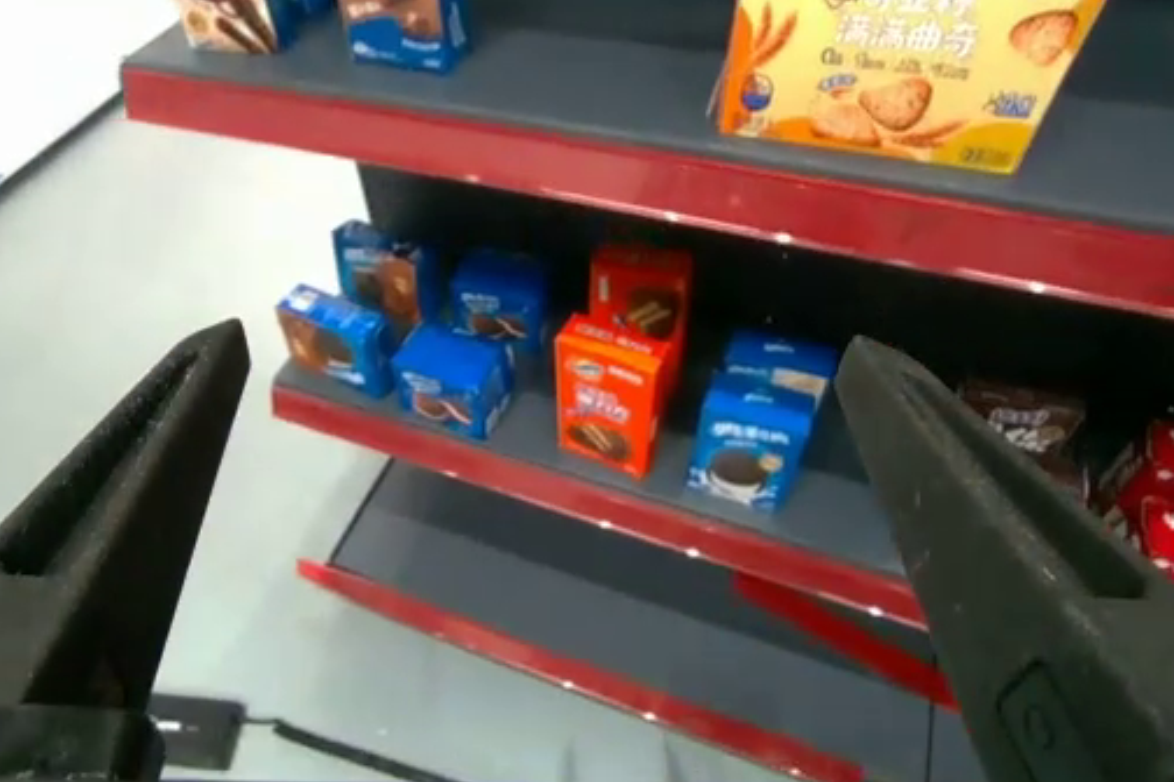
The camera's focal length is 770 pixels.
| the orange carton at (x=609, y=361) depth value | 71.2 centimeters |
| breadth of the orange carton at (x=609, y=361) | 10.6 centimeters |
